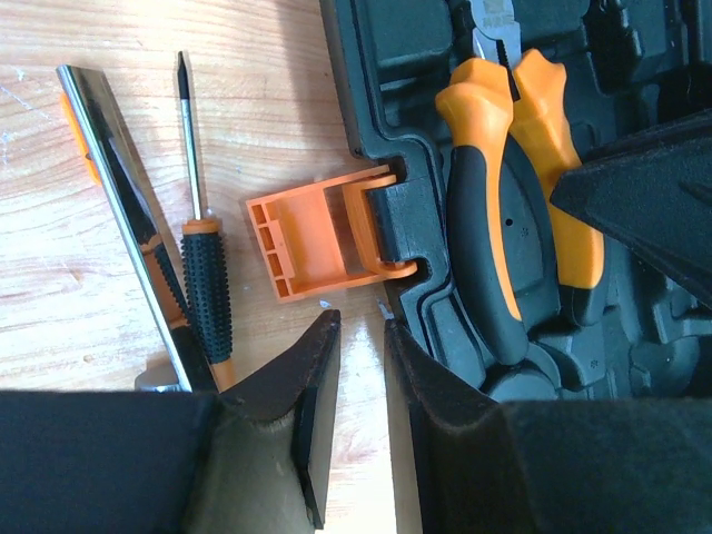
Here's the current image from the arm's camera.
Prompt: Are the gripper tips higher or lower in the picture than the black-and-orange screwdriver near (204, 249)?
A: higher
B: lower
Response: B

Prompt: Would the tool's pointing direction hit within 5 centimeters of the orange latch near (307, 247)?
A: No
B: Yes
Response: B

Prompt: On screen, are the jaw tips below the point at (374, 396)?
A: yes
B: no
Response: B

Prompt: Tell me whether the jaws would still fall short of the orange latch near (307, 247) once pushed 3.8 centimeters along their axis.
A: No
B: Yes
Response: A

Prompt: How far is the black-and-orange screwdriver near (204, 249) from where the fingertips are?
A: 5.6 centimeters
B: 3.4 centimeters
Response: A

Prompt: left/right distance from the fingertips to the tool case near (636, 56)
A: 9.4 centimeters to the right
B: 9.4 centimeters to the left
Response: A

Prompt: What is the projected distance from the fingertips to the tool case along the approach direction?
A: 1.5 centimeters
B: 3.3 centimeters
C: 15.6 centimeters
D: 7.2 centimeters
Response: D

